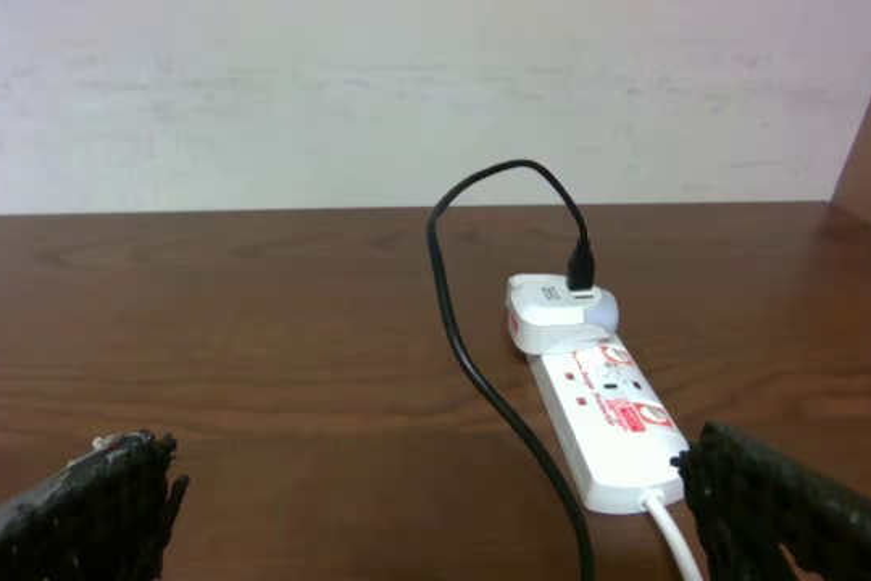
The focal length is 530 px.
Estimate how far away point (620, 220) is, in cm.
59.8
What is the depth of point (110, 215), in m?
0.606
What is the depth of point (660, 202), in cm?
64.2
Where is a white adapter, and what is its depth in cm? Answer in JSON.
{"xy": [620, 436], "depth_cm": 28.7}
